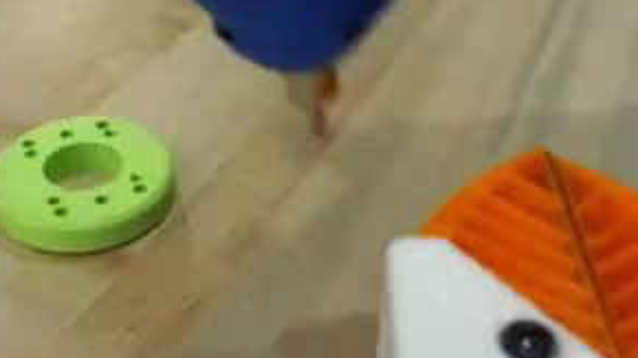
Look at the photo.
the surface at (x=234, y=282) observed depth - 38 centimetres
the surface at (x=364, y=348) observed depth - 35 centimetres
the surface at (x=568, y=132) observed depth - 49 centimetres
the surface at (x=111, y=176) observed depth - 42 centimetres
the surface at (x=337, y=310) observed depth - 37 centimetres
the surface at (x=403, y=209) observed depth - 42 centimetres
